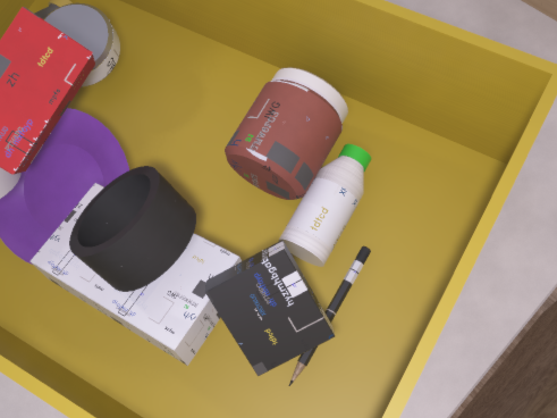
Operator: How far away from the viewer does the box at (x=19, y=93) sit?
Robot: About 53.8 cm.
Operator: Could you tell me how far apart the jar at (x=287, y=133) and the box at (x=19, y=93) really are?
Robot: About 22.9 cm.
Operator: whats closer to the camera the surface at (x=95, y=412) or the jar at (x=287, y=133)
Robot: The surface at (x=95, y=412).
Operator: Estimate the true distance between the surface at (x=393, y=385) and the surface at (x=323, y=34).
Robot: About 32.7 cm.
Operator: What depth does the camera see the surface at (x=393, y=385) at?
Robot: About 61.1 cm.
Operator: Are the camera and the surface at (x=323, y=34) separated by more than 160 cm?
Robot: No.
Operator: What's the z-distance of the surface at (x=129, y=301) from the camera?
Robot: About 57.1 cm.
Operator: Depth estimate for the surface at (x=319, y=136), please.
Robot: About 62.6 cm.
